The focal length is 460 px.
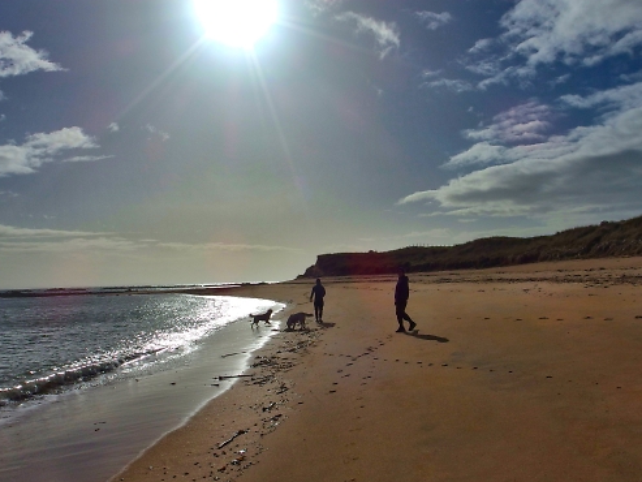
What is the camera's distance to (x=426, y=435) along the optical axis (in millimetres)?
5706

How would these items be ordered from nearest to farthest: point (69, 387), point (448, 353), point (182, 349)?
point (448, 353) → point (69, 387) → point (182, 349)

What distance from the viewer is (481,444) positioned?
204 inches

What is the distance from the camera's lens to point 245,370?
12.2 meters

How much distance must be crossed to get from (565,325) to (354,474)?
880 centimetres

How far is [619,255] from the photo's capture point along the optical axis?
39.8 metres

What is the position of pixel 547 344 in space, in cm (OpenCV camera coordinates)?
(473, 217, 965)

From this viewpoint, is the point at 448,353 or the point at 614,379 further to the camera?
the point at 448,353

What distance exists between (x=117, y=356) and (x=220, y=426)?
38.2ft

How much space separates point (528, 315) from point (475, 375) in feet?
22.0

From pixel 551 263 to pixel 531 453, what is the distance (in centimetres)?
4600

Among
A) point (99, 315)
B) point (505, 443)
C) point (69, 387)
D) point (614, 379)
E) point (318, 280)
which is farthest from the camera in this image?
point (99, 315)

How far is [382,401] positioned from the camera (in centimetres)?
741

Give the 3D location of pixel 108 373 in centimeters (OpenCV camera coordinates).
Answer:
(-657, 410, 1415)

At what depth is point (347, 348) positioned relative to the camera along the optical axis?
1345 centimetres

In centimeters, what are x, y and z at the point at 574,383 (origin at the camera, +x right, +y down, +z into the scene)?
(378, 213, 688)

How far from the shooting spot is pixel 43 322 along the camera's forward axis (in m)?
36.2

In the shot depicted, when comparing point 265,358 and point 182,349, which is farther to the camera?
point 182,349

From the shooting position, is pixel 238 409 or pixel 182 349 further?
pixel 182 349

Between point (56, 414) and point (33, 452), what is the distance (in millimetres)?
2528

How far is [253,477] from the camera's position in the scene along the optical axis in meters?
5.18

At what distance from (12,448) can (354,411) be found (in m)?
5.56

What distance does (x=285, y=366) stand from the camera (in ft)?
39.0
